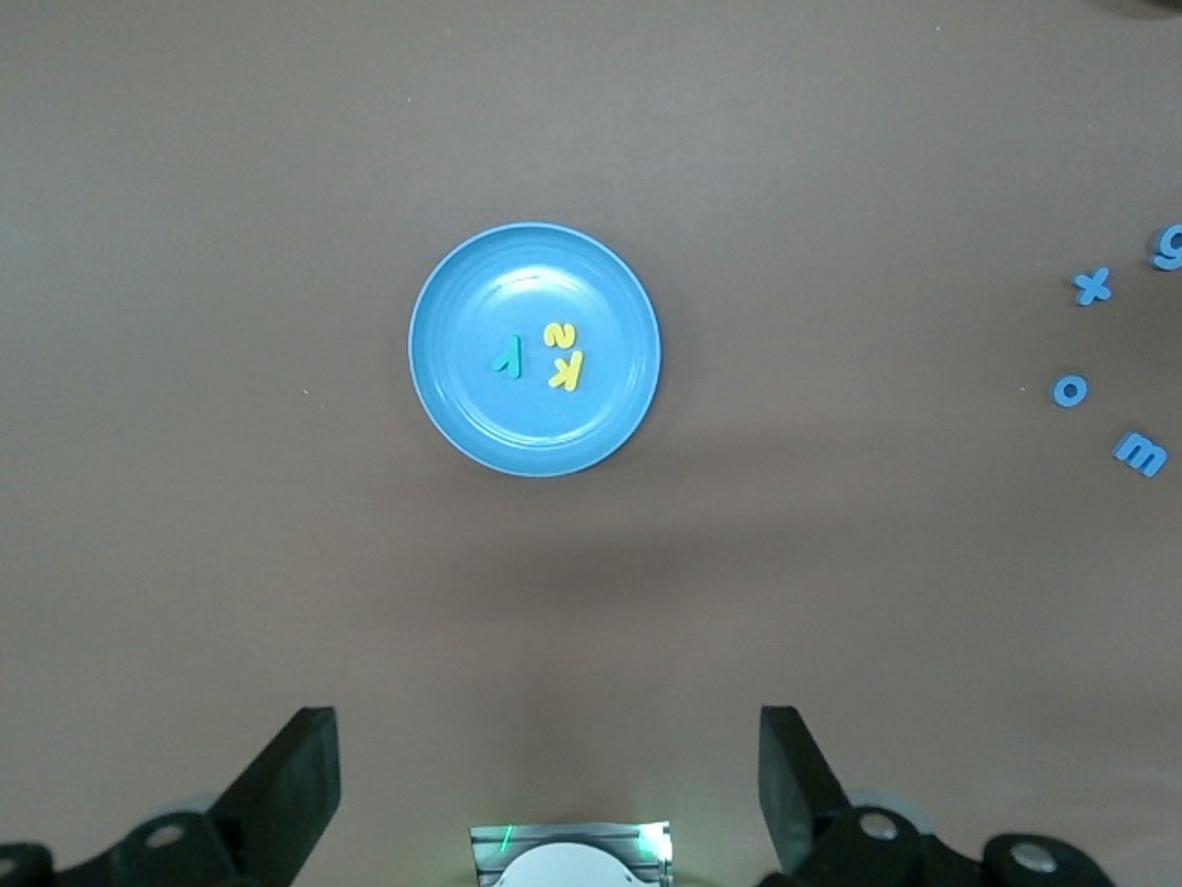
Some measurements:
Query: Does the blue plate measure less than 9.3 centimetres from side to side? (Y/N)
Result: N
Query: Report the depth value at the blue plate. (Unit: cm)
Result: 57.4 centimetres
